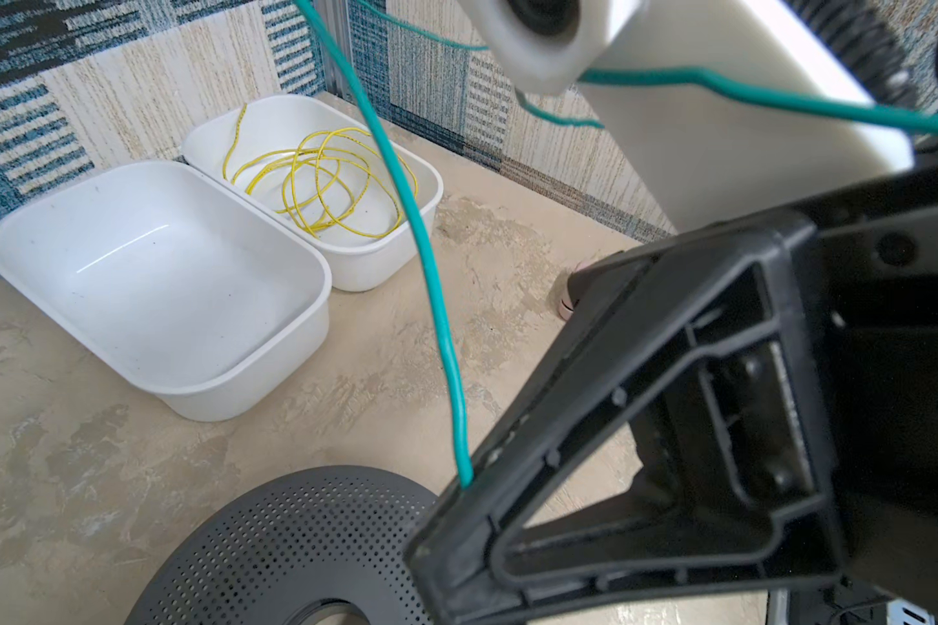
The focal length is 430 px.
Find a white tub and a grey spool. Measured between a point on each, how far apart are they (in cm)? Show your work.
White tub: at (166, 272), depth ≈ 41.8 cm
Grey spool: at (300, 547), depth ≈ 25.3 cm
Gap in the image plane ≈ 27.4 cm
Depth gap = 41.8 - 25.3 = 16.5 cm
Distance = √(gap in the image plane² + depth gap²) = √(27.4² + 16.5²) = 32.0 cm
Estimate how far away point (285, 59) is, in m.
0.599
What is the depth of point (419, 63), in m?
0.611
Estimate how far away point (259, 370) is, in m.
0.330
